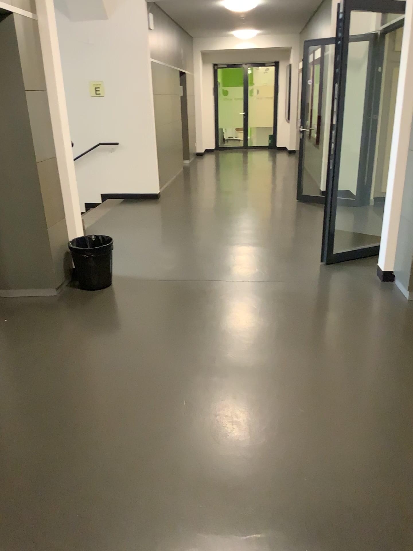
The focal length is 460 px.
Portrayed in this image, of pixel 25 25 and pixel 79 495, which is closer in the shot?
pixel 79 495

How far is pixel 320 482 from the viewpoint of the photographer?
189 centimetres

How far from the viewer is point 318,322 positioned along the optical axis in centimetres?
322

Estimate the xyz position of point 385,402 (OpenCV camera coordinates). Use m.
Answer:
(0.93, 0.69, 2.38)

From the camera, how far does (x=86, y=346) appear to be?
301cm

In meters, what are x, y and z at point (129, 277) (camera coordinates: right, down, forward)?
(-0.69, 0.07, 4.16)

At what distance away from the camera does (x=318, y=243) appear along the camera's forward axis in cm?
488

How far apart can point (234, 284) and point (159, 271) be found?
30.5 inches

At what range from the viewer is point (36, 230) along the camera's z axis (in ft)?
11.9

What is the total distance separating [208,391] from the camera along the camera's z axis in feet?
8.23

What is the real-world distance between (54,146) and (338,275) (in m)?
2.62

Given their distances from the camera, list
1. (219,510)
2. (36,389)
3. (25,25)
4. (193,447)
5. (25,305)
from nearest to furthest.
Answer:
1. (219,510)
2. (193,447)
3. (36,389)
4. (25,25)
5. (25,305)

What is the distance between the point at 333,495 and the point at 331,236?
287 centimetres

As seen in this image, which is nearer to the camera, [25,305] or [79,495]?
[79,495]

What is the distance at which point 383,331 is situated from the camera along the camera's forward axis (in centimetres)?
309

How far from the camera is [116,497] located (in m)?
1.85

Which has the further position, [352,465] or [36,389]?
[36,389]

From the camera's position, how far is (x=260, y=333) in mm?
3109

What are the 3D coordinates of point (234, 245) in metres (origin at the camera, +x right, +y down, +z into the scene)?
(0.31, -0.26, 4.94)

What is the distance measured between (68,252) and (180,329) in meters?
1.25

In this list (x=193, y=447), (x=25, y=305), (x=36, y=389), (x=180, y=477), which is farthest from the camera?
(x=25, y=305)

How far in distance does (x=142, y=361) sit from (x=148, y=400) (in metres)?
0.40

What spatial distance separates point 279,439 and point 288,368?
24.3 inches
